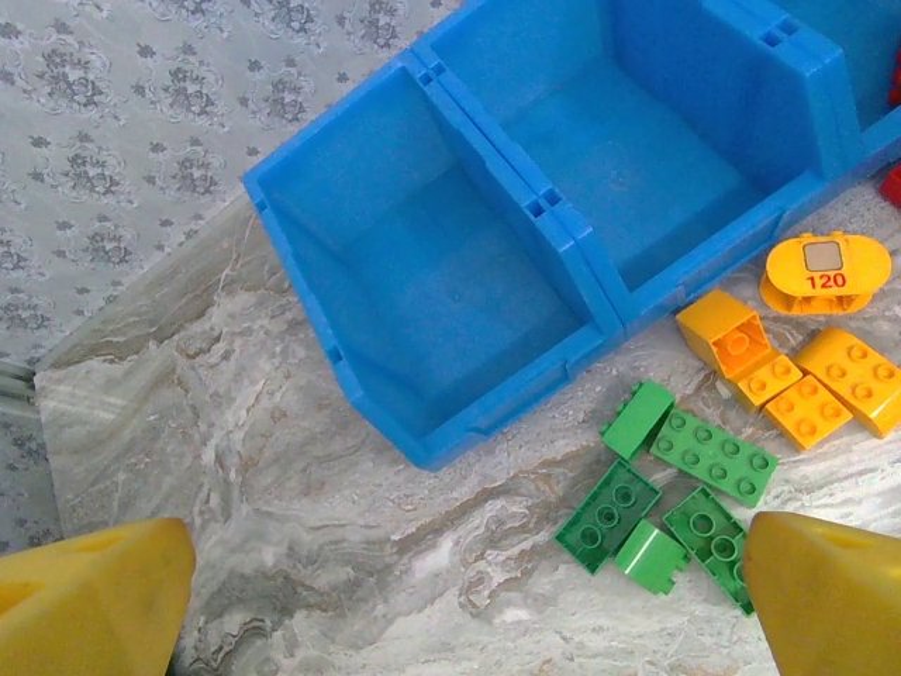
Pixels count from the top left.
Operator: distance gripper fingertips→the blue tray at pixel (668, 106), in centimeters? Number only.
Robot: 42.7
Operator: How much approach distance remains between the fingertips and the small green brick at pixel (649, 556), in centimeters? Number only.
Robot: 16.0
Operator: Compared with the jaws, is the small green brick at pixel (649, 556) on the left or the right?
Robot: right
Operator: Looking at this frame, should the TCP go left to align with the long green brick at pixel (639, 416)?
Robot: no
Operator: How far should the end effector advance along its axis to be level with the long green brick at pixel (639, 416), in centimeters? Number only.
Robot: 21.1
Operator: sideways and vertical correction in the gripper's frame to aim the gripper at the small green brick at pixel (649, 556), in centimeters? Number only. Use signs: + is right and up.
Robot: 10.6, -17.4
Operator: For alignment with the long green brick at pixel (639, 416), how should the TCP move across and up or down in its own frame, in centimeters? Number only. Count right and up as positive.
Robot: 10.6, -11.2
